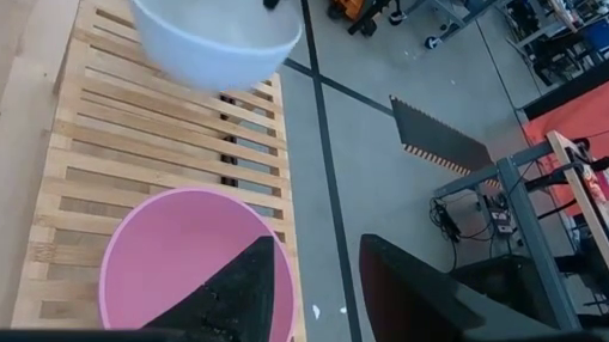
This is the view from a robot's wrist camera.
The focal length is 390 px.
[request] Find the pink bowl. Give the pixel, then the depth in metres.
[reply] 193,264, 0.30 m
